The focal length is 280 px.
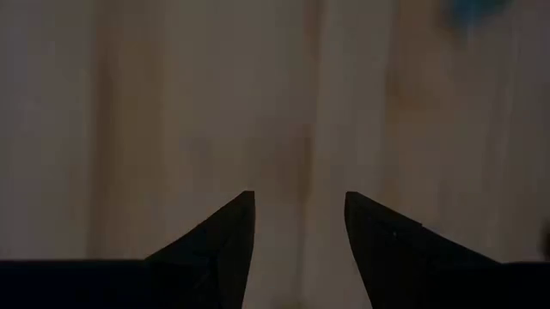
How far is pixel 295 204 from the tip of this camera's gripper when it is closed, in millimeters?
85

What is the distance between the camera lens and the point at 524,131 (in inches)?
8.12

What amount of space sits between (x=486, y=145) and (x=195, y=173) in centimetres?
21.2

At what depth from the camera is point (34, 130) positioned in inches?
7.02

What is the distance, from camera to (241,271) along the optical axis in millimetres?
83

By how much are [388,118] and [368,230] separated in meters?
0.13

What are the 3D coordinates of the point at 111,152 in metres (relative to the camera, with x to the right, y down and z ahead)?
(-0.109, -0.003, 0.183)

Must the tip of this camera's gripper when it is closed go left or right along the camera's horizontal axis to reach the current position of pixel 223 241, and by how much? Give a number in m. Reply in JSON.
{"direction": "left", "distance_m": 0.022}

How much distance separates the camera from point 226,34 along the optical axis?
0.613 ft

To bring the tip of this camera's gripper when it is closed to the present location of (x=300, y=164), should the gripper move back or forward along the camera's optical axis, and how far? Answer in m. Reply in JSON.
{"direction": "forward", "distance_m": 0.084}

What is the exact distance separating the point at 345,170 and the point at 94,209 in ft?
0.56

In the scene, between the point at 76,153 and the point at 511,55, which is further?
the point at 511,55

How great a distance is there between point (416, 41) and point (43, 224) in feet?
0.93

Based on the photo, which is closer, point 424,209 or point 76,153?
point 76,153

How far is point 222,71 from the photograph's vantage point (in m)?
0.19

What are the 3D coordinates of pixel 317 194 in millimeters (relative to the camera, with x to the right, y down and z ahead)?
(28, 26, 195)

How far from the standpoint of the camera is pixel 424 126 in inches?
7.86

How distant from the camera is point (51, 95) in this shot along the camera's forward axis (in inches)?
7.03

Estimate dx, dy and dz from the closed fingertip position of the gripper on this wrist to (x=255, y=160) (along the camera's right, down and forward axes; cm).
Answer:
(-2.5, -1.7, 8.1)

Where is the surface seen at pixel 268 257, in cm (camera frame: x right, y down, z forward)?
(-0.6, 7.0, 19.3)

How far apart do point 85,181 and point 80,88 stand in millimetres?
61

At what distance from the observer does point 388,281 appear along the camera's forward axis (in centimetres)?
7.4

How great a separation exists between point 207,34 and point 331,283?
0.19m

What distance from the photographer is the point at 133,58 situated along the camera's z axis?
7.17 inches
